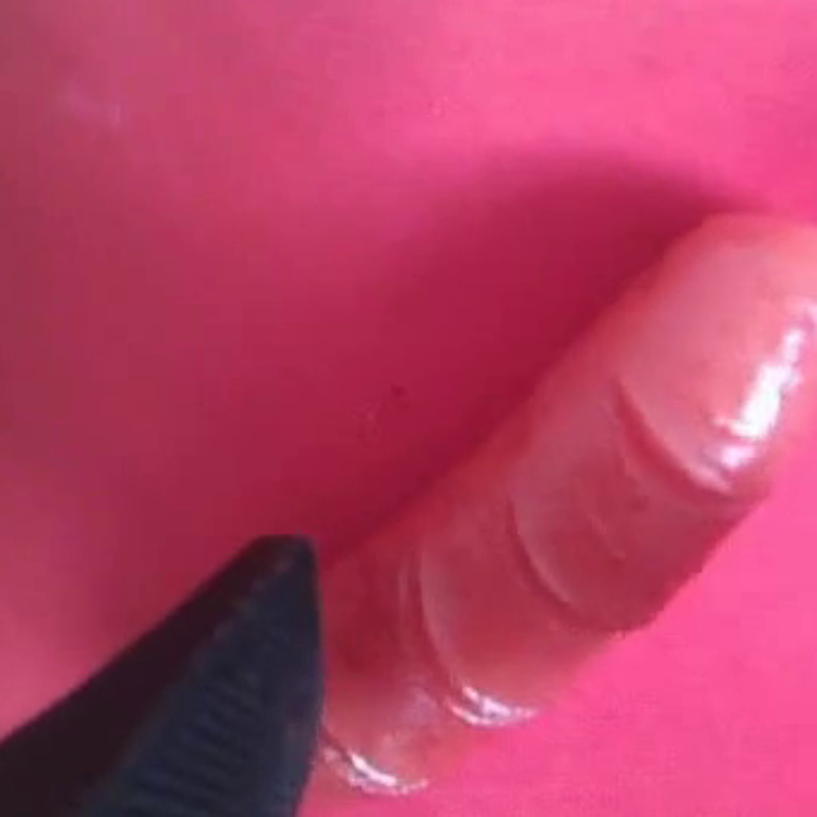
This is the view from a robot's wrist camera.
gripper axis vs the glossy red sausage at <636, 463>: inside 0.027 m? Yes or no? Yes
